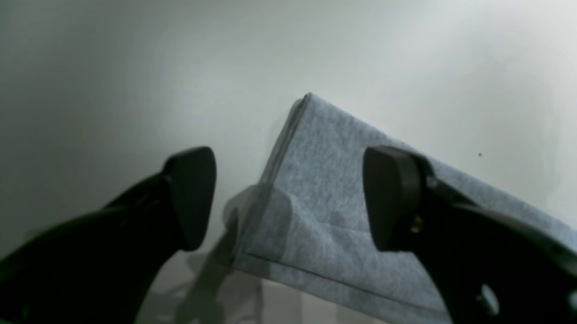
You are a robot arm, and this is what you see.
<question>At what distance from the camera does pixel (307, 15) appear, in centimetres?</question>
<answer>24 cm</answer>
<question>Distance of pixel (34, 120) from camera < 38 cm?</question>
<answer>yep</answer>
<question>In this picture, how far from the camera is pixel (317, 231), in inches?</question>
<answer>8 in</answer>
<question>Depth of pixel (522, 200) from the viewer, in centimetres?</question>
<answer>25 cm</answer>
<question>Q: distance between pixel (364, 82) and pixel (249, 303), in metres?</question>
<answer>0.22 m</answer>
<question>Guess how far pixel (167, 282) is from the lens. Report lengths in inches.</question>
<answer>7 in</answer>
